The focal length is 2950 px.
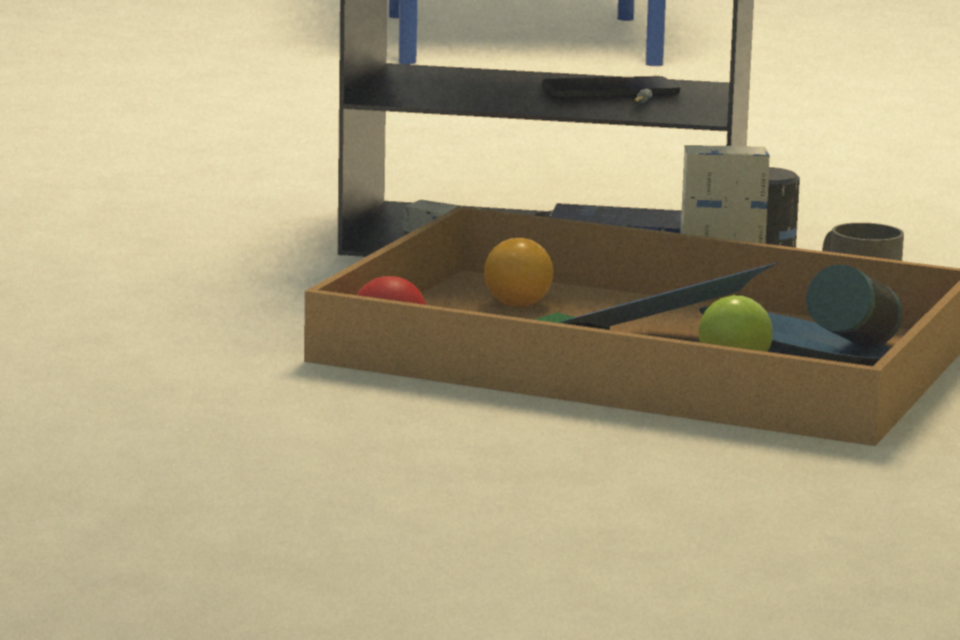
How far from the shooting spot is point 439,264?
329.1 centimetres

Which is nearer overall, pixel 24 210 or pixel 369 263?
pixel 369 263

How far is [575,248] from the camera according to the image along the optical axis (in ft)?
10.804

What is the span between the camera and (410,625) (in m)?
2.339

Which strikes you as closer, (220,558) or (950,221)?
(220,558)

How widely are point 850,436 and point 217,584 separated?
27.33 inches

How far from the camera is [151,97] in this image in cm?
422.5

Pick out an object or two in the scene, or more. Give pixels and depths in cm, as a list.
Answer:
- phone (609, 86): 345.5 cm
- plate (670, 299): 293.3 cm

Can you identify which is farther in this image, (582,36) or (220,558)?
(582,36)

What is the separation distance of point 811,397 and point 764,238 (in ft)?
1.608

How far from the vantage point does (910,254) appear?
3.480m

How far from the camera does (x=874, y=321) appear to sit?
2.989 metres

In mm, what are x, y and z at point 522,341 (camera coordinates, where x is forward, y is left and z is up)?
(2910, -42, -21)

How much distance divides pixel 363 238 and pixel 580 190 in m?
0.389

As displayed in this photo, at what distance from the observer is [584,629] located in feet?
7.677

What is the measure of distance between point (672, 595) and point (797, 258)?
853mm

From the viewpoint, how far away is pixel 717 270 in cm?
323.4

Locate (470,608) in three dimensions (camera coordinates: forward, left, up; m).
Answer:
(2.377, 0.008, -0.232)
